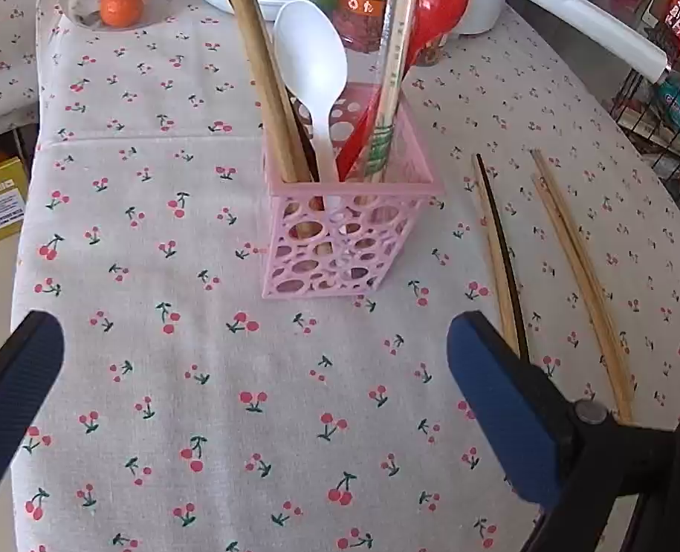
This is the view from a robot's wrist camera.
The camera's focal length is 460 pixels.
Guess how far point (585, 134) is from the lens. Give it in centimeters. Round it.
42
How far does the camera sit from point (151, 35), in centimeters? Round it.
34
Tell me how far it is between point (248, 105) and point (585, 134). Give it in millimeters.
351
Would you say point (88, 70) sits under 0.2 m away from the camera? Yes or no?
No.
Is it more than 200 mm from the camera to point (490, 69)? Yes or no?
Yes.
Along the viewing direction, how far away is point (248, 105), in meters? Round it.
0.33
